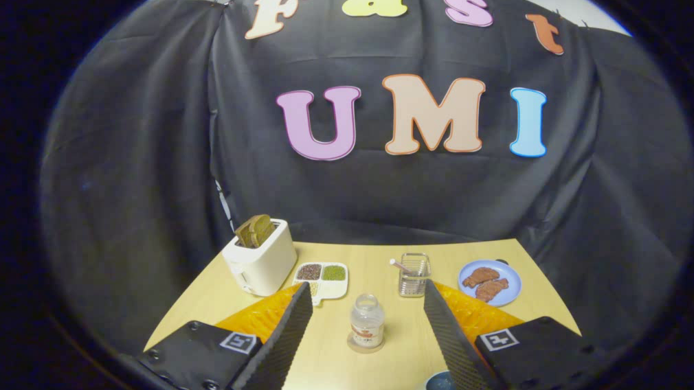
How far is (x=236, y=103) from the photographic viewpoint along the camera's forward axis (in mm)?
733

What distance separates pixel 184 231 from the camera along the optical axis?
2.504ft

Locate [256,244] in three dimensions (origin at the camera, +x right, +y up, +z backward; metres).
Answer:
(-0.230, -0.139, -0.524)

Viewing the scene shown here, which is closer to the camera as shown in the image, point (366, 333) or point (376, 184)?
point (366, 333)

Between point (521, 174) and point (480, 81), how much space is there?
1.373 feet

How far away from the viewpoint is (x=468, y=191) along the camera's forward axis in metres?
0.719

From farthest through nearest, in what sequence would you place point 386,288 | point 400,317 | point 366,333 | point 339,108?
1. point 339,108
2. point 386,288
3. point 400,317
4. point 366,333

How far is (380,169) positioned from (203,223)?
2.579 ft

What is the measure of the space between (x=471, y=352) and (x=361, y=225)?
2.656ft

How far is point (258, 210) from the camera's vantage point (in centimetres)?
91.0

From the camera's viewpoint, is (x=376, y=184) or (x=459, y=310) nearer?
(x=459, y=310)

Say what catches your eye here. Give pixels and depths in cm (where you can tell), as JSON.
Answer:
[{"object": "snack tray", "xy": [322, 279], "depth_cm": 57.2}, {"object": "wire basket", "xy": [419, 277]}, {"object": "blue plate", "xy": [511, 281], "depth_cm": 45.1}, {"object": "worktop", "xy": [348, 383]}, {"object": "toaster", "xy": [260, 257], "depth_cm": 48.2}, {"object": "round coaster", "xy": [365, 346], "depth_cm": 35.5}]

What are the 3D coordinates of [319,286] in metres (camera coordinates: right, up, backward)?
(-0.079, -0.275, -0.546)

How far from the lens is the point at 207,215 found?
85.2 cm

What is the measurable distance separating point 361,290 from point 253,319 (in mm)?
510

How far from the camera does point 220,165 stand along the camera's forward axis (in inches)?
33.54

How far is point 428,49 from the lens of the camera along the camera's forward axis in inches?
21.17

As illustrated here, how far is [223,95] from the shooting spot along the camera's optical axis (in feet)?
2.370
